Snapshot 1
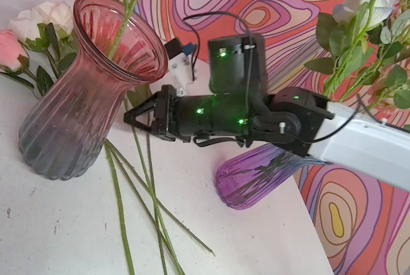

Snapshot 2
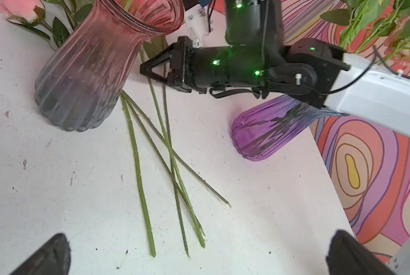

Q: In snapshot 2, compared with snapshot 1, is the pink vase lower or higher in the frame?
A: higher
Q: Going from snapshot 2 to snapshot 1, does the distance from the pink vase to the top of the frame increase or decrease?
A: increase
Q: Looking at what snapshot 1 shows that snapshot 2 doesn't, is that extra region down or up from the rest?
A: up
